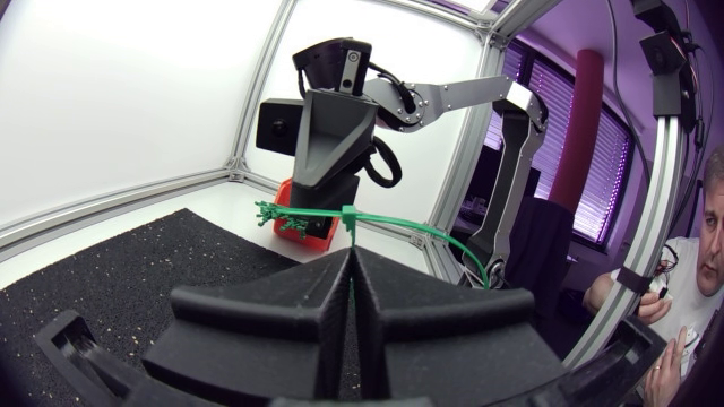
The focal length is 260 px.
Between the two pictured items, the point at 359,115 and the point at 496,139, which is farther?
the point at 496,139

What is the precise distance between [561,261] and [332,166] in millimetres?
1262

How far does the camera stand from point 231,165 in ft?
2.685

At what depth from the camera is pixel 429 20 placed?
709mm

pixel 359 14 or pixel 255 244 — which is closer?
pixel 255 244

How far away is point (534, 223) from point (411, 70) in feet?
2.530

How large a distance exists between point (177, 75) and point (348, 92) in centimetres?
53.4

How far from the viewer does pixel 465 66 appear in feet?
2.376

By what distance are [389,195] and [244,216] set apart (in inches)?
17.87

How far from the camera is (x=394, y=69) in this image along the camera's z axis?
757 millimetres

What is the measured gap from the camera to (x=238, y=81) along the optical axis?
0.719 meters

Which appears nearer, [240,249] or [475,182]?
[240,249]

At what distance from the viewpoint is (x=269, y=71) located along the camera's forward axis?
802mm

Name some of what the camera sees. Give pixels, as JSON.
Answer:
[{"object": "tie", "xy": [389, 221]}]

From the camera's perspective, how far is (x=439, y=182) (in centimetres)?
80.1

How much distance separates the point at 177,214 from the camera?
449 millimetres

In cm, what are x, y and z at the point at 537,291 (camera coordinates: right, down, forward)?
(84.5, 48.2, 86.3)

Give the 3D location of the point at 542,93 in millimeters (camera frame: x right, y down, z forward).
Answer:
(2172, -1043, 2188)
